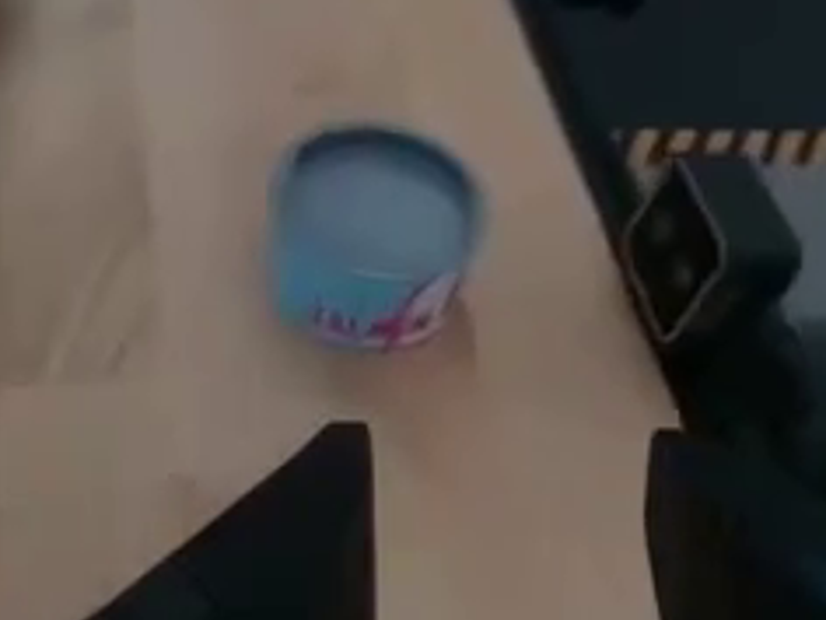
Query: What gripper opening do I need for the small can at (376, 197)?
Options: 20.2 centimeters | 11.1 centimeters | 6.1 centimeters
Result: 6.1 centimeters
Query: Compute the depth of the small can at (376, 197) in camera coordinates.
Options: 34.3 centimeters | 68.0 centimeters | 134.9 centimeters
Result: 34.3 centimeters
